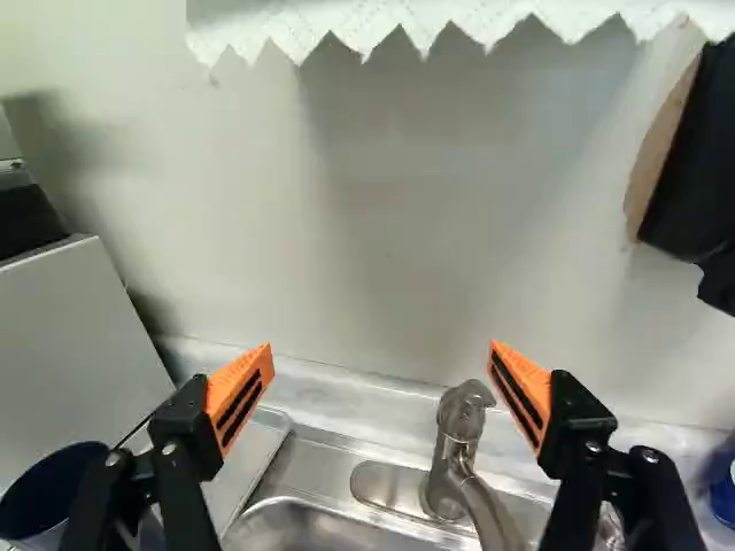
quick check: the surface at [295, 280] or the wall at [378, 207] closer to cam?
wall at [378, 207]

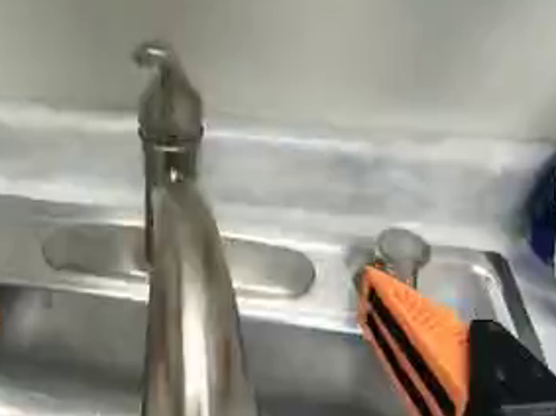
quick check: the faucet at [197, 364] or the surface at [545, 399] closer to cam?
surface at [545, 399]

